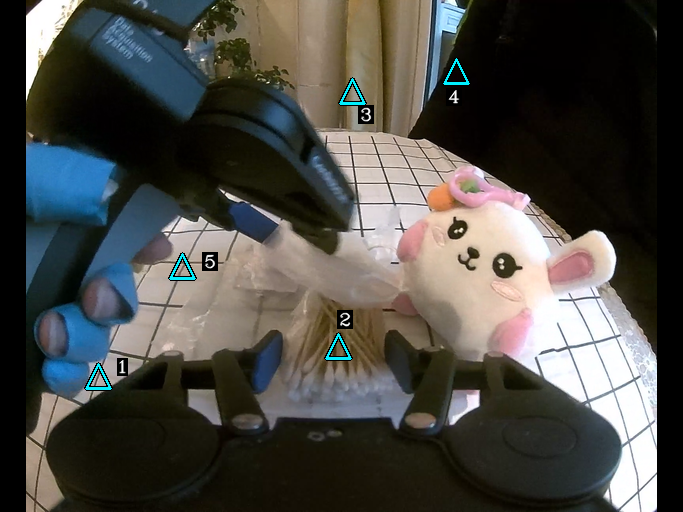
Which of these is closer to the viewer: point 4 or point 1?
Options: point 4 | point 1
point 1
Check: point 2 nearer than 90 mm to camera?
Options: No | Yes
No
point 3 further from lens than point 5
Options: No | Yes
Yes
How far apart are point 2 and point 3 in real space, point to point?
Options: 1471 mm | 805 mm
1471 mm
